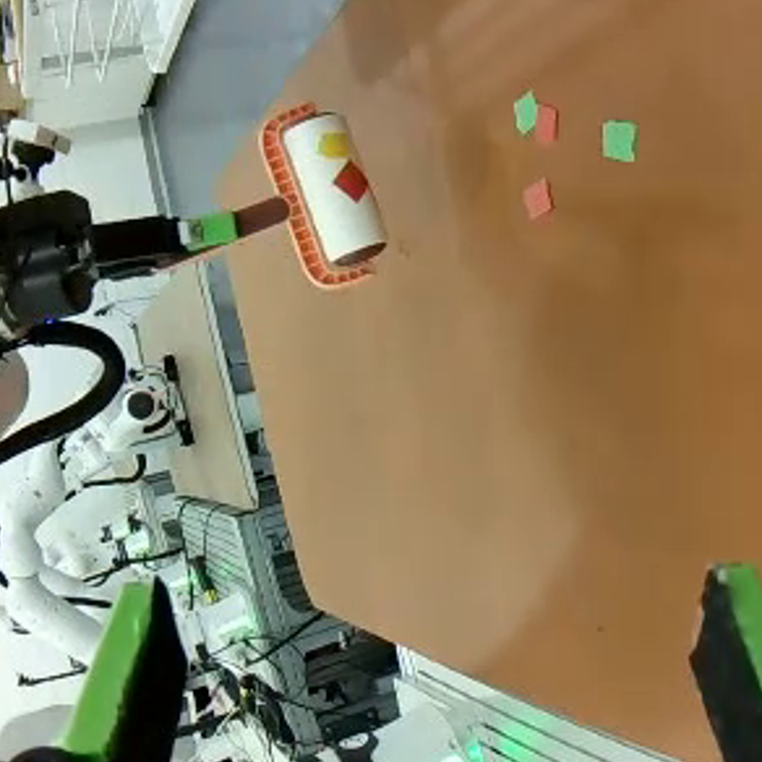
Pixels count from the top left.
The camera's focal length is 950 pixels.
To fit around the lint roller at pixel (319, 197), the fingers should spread 6.0 cm.
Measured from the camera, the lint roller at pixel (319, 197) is 65.2 cm away.
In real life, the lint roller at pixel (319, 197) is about 13.6 cm long.
